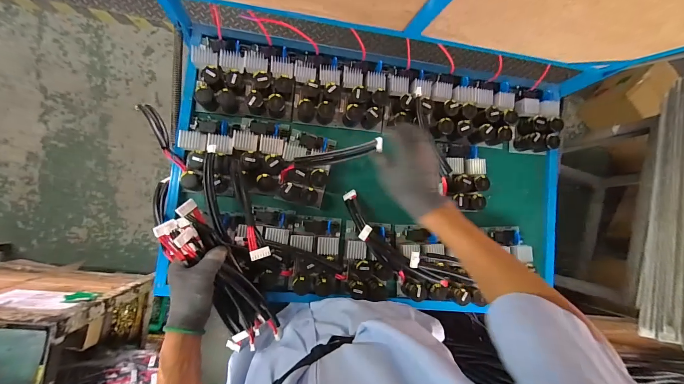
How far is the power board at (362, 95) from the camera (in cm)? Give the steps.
Edges: (364, 63), (365, 129)
True span ≈ 14.1 cm
Span in pixels = √((365 - 364)² + (129 - 63)²) = 66 px
Focal length ≈ 290 px
Depth = focal length · true span / span in pixels = 290 · 14.1 / 66 = 62.0 cm
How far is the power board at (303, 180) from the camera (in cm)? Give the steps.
Edges: (312, 133), (296, 204)
True span ≈ 14.8 cm
Span in pixels = √((312 - 296)² + (204 - 133)²) = 73 px
Depth = focal length · true span / span in pixels = 290 · 14.8 / 73 = 58.8 cm
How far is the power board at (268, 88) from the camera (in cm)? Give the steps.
Edges: (271, 55), (271, 117)
True span ≈ 12.9 cm
Span in pixels = 117 - 55 = 62 px
Depth = focal length · true span / span in pixels = 290 · 12.9 / 62 = 60.3 cm
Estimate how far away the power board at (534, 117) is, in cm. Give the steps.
Edges: (537, 90), (537, 153)
True span ≈ 14.7 cm
Span in pixels = 153 - 90 = 63 px
Depth = focal length · true span / span in pixels = 290 · 14.7 / 63 = 67.7 cm
